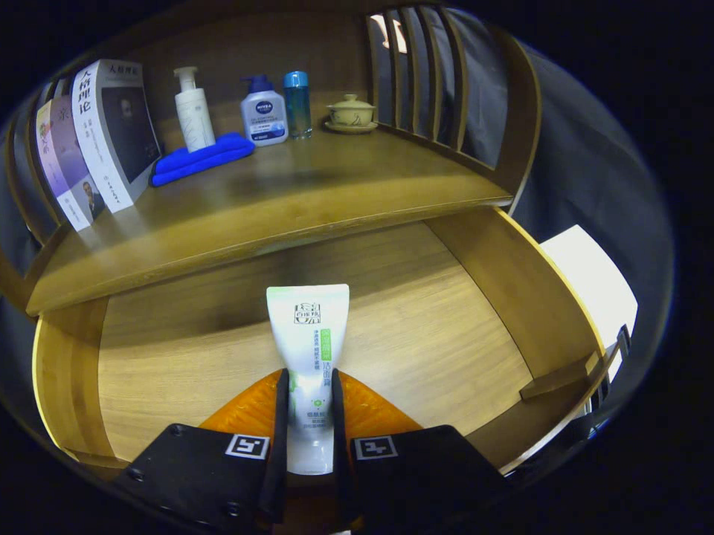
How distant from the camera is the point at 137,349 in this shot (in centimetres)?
16.2

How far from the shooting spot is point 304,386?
0.117 m

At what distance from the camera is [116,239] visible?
13.2cm

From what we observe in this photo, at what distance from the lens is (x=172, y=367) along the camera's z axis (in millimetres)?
158

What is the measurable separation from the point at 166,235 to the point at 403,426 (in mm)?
199

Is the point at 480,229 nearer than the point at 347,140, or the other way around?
the point at 480,229

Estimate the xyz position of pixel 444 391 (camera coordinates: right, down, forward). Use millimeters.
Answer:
(79, 117, 172)

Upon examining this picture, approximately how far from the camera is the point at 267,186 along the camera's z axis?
0.627 ft

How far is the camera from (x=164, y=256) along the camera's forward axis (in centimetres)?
12.2

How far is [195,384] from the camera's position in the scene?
0.152 m

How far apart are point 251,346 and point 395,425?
0.156 metres

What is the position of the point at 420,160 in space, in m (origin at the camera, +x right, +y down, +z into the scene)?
(0.082, -0.147, 0.262)

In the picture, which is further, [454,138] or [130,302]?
[454,138]

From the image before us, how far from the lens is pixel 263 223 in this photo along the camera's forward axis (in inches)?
5.96

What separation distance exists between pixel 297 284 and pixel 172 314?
0.473 ft

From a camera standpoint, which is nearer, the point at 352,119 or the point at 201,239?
the point at 201,239

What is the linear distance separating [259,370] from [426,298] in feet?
0.579

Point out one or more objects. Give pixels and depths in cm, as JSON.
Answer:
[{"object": "pulled-open wooden drawer", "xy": [430, 334], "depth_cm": 21.2}, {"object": "folded blue cloth", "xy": [201, 158], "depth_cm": 21.8}, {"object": "wooden countertop", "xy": [296, 200], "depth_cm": 17.4}, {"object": "blue tumbler", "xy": [297, 104], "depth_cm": 26.8}, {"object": "blue-capped pump bottle", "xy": [263, 111], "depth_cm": 24.4}, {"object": "white pump bottle", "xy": [193, 111], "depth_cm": 19.9}]
